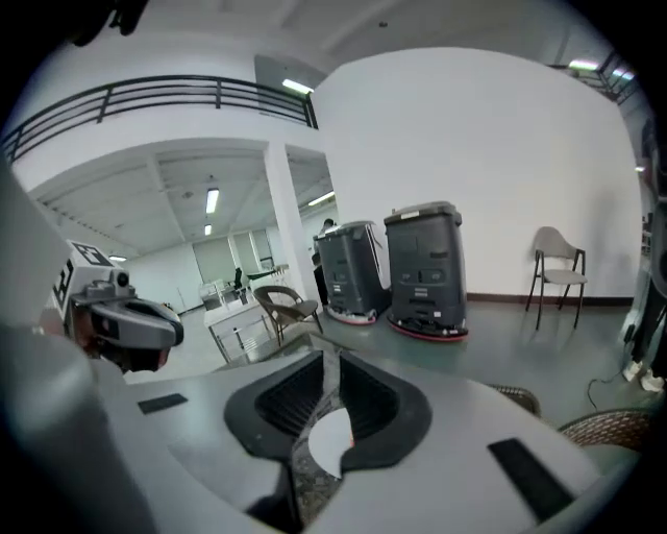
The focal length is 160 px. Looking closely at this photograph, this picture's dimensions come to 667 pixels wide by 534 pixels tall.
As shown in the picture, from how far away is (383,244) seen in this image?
5.758 feet

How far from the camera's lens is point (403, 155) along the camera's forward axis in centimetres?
143.2

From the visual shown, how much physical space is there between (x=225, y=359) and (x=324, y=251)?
5.204ft

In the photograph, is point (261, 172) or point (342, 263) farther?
point (261, 172)

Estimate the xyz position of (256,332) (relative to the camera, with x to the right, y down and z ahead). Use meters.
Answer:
(-0.960, 0.744, 1.798)

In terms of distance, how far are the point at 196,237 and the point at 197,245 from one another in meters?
0.286

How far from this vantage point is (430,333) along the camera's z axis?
3.516ft

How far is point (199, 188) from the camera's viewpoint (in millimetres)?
2068

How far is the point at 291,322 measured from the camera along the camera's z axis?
1.259 m

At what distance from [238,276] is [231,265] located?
1.776 ft

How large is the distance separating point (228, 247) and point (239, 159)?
389.7 centimetres

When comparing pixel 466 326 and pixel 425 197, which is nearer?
pixel 466 326

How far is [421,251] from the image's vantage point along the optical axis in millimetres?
1025

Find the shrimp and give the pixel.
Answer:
[351, 441]

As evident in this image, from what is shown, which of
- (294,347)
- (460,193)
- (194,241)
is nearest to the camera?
(294,347)

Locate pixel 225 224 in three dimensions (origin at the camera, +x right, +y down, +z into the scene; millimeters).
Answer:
(-3462, -1536, 4381)

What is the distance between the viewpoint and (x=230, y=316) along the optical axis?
140.0 cm

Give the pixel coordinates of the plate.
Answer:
[324, 447]

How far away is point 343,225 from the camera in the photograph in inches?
59.86
